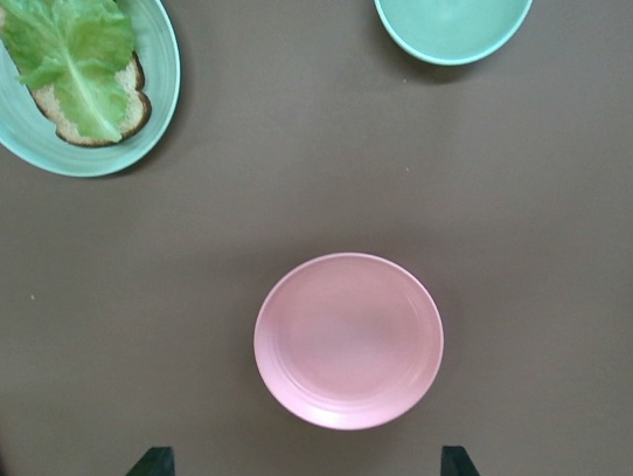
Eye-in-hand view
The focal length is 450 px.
[INFO] the pink plate seen at (348,338) span across (centimetres): 20
